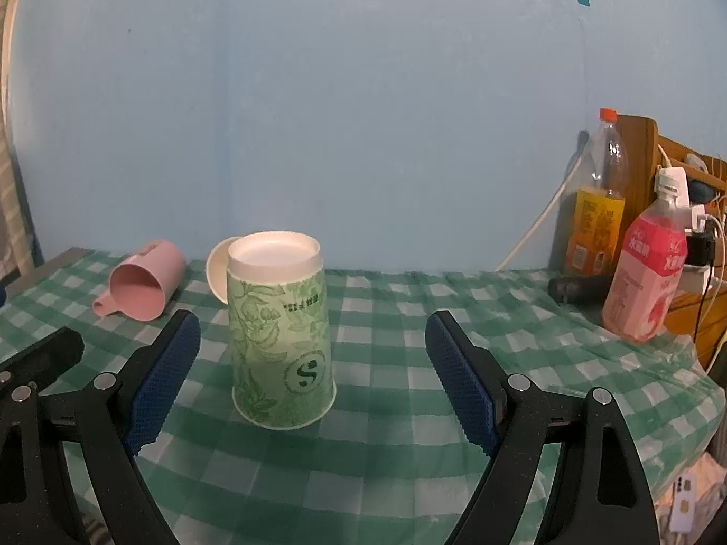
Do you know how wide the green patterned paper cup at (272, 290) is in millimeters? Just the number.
65
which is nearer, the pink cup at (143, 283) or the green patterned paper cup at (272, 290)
green patterned paper cup
